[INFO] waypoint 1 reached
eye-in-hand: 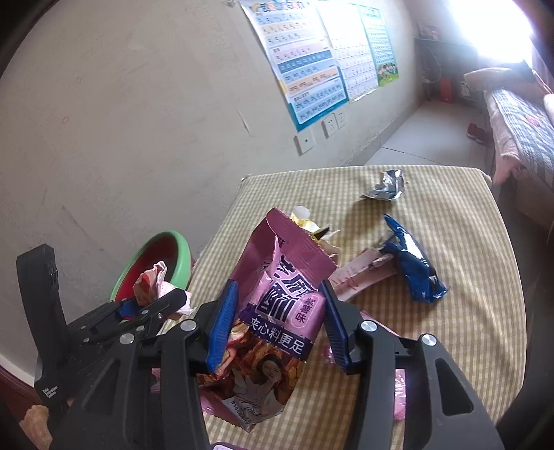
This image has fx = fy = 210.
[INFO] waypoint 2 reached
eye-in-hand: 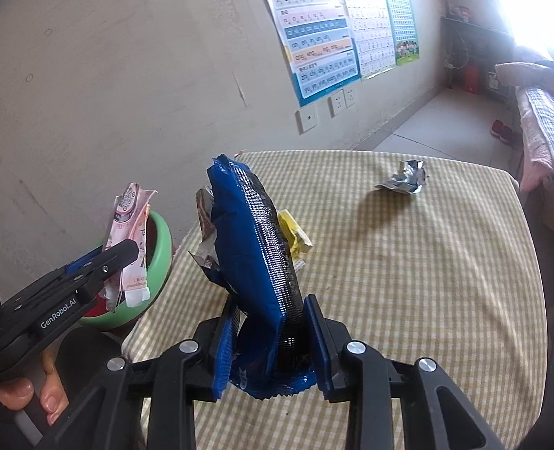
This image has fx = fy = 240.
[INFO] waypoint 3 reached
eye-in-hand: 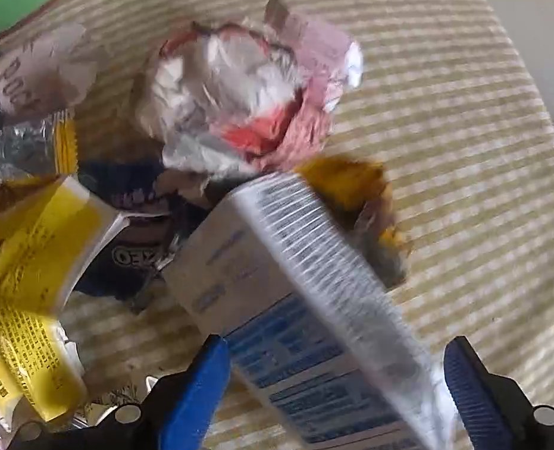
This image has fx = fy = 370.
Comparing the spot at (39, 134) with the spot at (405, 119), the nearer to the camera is the spot at (39, 134).
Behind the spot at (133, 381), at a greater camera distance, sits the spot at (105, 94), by 2.4 centimeters.
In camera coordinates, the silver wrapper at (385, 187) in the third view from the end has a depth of 28.7 centimeters.
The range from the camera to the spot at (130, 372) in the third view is 14.8 centimeters.
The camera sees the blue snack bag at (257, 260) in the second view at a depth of 9.8 centimeters.
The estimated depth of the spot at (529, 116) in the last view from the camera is 18.0 centimeters.
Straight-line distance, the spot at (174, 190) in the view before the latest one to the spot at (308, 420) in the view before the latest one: 60.6 centimeters.
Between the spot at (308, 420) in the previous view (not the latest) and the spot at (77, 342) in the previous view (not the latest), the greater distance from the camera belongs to the spot at (77, 342) in the previous view (not the latest).
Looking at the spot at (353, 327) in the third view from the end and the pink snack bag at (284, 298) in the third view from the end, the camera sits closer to the spot at (353, 327) in the third view from the end.
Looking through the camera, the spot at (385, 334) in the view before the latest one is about 20.8 centimeters away.
